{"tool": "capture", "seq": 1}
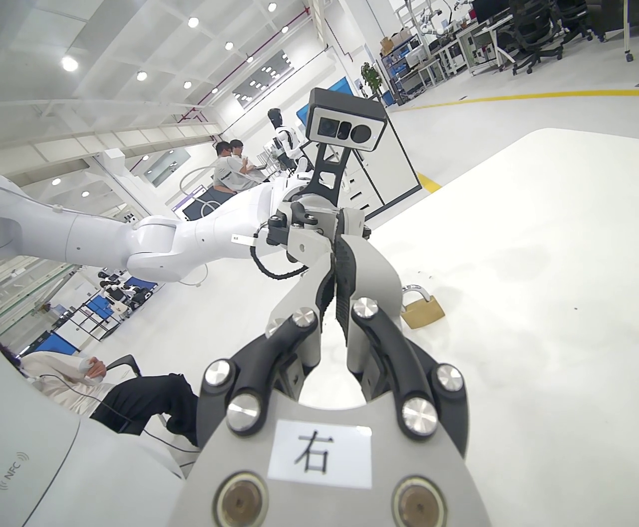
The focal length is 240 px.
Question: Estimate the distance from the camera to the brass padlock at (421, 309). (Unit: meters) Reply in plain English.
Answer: Roughly 0.28 m.

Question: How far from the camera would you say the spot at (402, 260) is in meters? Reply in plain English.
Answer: The camera is 0.40 m from the spot at (402, 260).

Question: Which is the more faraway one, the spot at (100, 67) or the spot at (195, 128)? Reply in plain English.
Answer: That's the spot at (195, 128).

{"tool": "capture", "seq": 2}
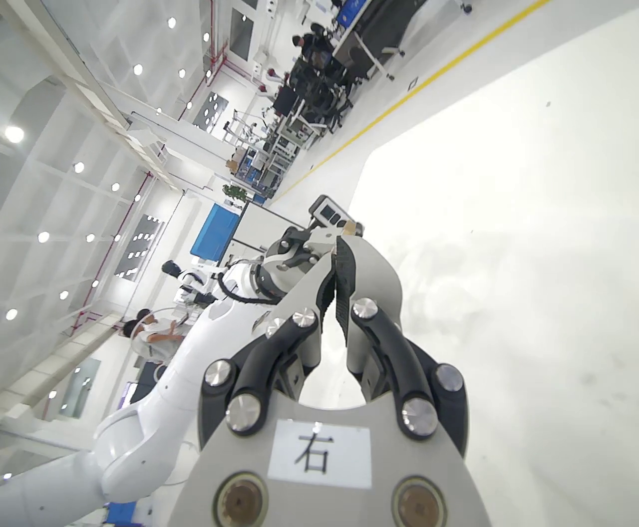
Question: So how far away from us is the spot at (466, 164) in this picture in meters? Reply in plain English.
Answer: Its depth is about 0.32 m.

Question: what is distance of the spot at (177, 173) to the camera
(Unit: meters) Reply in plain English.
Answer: It's 5.92 m away.

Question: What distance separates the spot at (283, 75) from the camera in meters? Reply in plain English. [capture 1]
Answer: About 5.66 m from the camera.

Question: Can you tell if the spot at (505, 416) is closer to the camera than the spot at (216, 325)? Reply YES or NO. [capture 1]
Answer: YES

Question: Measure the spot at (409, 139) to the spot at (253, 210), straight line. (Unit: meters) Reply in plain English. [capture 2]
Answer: About 1.74 m.

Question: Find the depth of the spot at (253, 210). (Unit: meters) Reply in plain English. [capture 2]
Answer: That's 2.04 m.

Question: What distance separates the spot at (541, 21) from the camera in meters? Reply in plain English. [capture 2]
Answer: Looks like 1.15 m.

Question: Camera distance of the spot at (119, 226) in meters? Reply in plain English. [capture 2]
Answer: Depth: 5.51 m.

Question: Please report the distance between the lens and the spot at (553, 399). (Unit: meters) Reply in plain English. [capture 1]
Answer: It's about 0.16 m away.

